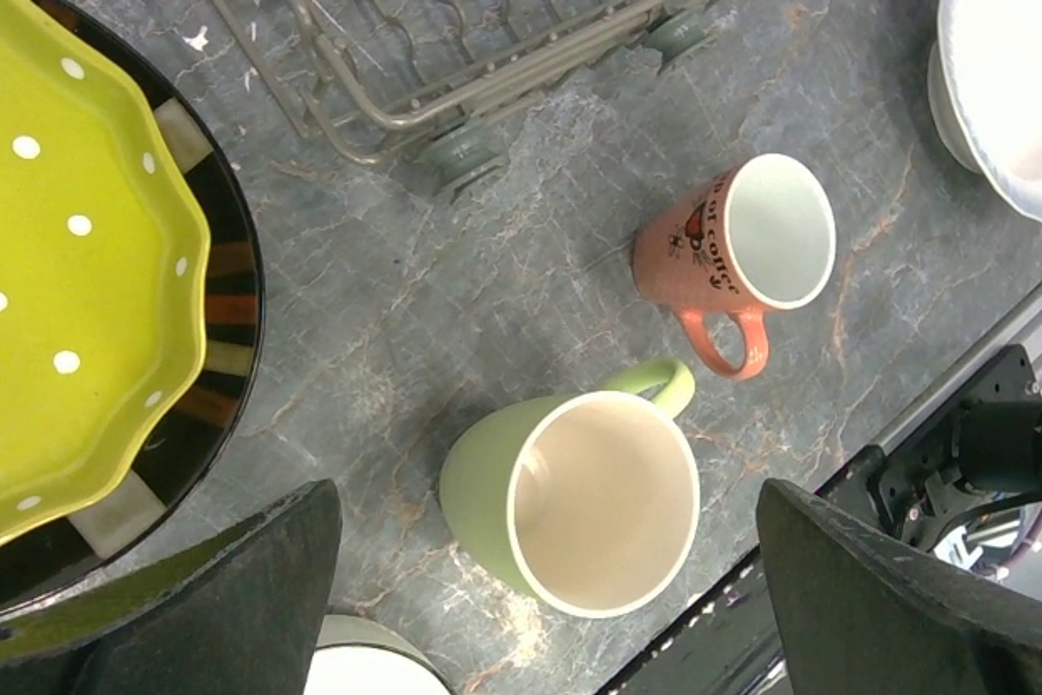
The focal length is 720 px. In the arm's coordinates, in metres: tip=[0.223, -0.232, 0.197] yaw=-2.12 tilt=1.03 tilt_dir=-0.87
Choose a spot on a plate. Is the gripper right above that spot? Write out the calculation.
Plate: at (22, 224)
Spot straight below the gripper: (355, 473)
Offset right in the picture ~ -0.117 m
Offset up in the picture ~ 0.086 m
Picture right, in the arm's axes = (cos(yaw), sin(yaw)) = (cos(-2.12), sin(-2.12)) = (-0.522, -0.853)
Picture up, in the arm's axes = (-sin(yaw), cos(yaw)) = (0.853, -0.522)
Move = offset right * picture right + offset up * picture up = -0.117 * (-0.522, -0.853) + 0.086 * (0.853, -0.522) = (0.134, 0.055) m
Goal = tip + move = (0.223, -0.232) + (0.134, 0.055) = (0.357, -0.177) m
Length of the move = sqrt(0.134**2 + 0.055**2) = 0.145 m
Lined up (within 0.02 m)? 0.145 >= 0.02, so no
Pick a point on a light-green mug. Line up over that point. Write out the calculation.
Light-green mug: at (568, 485)
Spot straight below the gripper: (355, 473)
Offset right in the picture ~ 0.094 m
Offset up in the picture ~ -0.007 m
Picture right, in the arm's axes = (cos(yaw), sin(yaw)) = (cos(-2.12), sin(-2.12)) = (-0.522, -0.853)
Picture up, in the arm's axes = (-sin(yaw), cos(yaw)) = (0.853, -0.522)
Move = offset right * picture right + offset up * picture up = 0.094 * (-0.522, -0.853) + (-0.007) * (0.853, -0.522) = (-0.055, -0.077) m
Goal = tip + move = (0.223, -0.232) + (-0.055, -0.077) = (0.168, -0.309) m
Length of the move = sqrt((-0.055)**2 + (-0.077)**2) = 0.095 m
Lined up before moving (within 0.02 m)? 0.095 >= 0.02, so no
